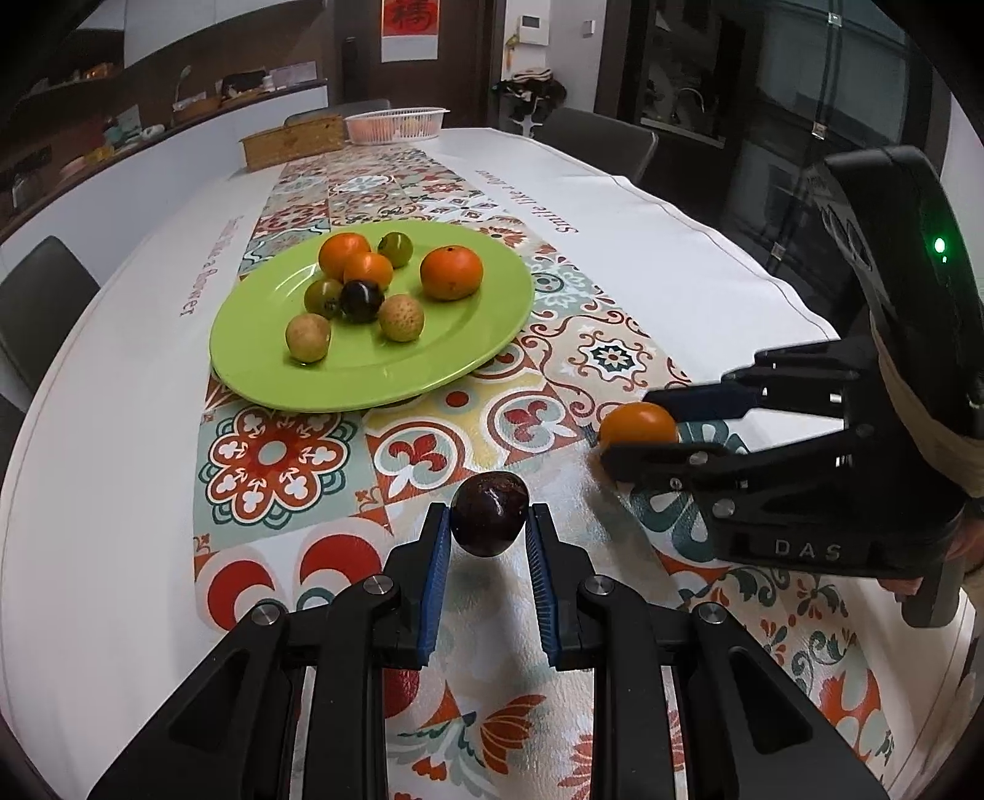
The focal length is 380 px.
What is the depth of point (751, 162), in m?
0.87
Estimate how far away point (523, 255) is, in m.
0.30
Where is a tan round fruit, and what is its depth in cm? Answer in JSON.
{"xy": [401, 315], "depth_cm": 19.8}
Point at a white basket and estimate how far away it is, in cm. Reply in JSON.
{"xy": [391, 126], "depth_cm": 65.9}
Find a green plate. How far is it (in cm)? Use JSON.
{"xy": [367, 370], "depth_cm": 18.7}
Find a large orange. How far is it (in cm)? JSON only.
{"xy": [452, 271], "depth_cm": 22.2}
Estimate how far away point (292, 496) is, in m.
0.15
